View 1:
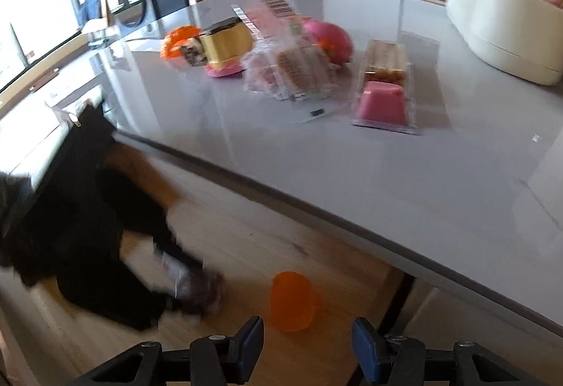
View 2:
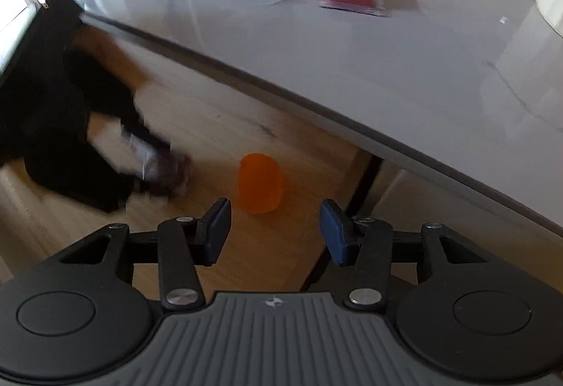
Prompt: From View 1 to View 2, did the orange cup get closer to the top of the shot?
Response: yes

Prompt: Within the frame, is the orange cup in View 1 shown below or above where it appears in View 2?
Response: below

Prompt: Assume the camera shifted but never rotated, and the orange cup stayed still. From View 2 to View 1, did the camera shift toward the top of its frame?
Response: yes

